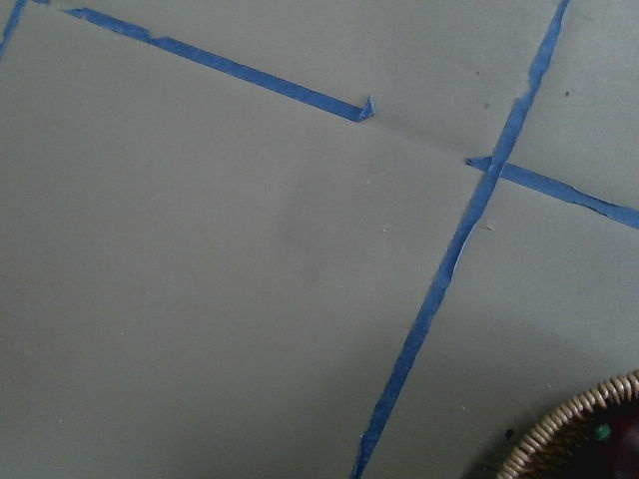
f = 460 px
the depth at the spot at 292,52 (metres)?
0.324 metres
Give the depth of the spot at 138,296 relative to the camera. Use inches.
13.2 inches
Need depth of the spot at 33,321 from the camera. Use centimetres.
35.1 centimetres
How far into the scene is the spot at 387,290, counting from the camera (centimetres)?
29.7 centimetres
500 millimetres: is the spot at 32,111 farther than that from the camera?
no
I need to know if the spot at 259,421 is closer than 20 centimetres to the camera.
no
